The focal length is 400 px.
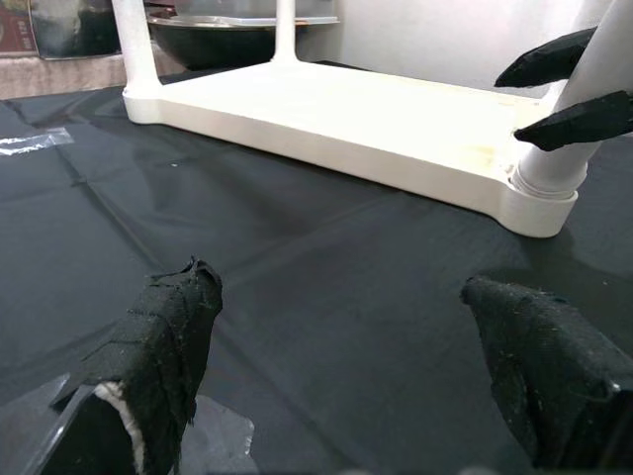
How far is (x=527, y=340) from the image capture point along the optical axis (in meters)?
0.078

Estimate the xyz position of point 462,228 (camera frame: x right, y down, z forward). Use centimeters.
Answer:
(11.7, -0.6, 33.5)

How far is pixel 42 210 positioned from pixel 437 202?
340 millimetres

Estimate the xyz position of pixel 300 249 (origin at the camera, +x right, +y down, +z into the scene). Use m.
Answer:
(-0.016, 0.011, 0.294)

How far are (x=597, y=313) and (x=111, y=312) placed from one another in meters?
0.296

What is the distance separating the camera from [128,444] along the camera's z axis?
0.200ft

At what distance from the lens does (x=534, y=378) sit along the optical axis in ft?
0.245

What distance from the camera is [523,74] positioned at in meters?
0.236

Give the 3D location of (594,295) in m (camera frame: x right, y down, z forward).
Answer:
(0.181, 0.040, 0.265)

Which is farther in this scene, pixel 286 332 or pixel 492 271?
pixel 492 271

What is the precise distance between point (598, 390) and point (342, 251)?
0.236 metres

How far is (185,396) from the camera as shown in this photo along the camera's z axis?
0.256 feet

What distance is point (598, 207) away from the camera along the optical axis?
382 mm

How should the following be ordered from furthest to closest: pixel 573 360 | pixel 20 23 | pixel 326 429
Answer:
pixel 20 23 → pixel 326 429 → pixel 573 360

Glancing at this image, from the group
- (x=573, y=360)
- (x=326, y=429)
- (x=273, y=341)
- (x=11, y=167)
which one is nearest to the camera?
(x=573, y=360)

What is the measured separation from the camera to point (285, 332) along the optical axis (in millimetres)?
222

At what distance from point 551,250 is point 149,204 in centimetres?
32.9

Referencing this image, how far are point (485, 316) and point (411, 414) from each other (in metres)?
0.108

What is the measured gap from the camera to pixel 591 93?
8.94 inches

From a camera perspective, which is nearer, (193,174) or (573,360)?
(573,360)

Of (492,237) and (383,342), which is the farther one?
(492,237)

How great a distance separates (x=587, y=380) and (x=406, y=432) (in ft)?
0.424

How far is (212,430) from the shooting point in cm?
17.2
